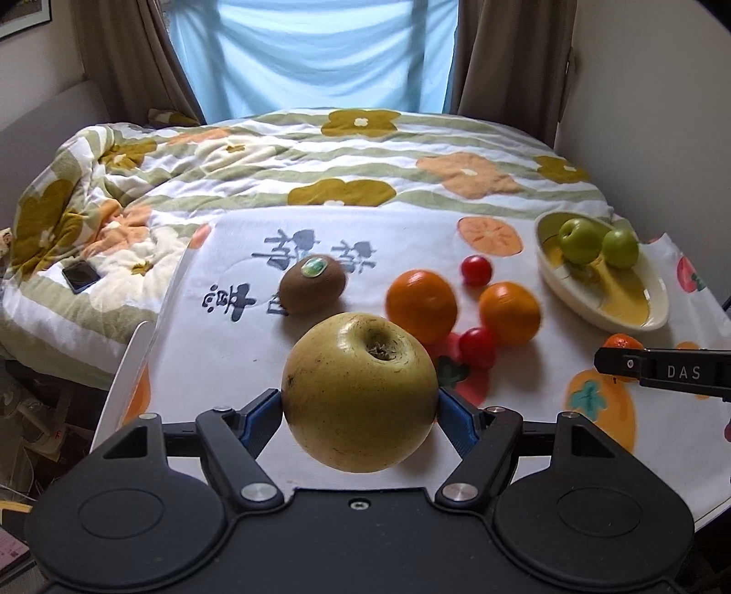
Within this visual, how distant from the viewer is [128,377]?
22.0 centimetres

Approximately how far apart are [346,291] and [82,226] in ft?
2.720

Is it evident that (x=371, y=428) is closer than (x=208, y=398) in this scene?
Yes

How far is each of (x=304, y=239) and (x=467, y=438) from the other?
31.2 centimetres

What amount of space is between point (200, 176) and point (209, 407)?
873 millimetres

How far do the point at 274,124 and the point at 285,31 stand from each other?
22.39 inches

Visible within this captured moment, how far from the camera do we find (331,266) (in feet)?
0.959

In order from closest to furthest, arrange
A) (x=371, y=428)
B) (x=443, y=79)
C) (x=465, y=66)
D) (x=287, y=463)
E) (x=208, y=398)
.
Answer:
(x=371, y=428) → (x=287, y=463) → (x=208, y=398) → (x=465, y=66) → (x=443, y=79)

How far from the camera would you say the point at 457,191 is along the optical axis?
79.6cm

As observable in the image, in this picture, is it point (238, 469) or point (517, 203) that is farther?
point (517, 203)

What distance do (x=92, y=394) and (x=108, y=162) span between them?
2.462ft

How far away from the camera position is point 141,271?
2.068ft

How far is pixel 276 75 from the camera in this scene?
4.123 ft

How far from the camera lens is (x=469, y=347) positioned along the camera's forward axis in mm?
259

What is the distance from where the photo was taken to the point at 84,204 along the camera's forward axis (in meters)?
0.675

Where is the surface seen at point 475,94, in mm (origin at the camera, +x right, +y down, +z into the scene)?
(513, -984, 1208)

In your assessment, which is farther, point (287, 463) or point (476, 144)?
point (476, 144)

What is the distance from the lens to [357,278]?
0.333 metres

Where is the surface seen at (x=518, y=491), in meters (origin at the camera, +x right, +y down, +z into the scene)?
(0.033, 0.036, 0.058)

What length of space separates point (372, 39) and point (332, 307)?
1.503m

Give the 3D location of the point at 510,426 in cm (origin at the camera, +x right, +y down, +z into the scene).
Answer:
(4.5, 3.2, 9.1)

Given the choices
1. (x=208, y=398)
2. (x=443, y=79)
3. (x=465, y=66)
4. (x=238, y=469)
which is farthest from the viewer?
(x=443, y=79)

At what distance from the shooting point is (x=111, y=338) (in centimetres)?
51.8
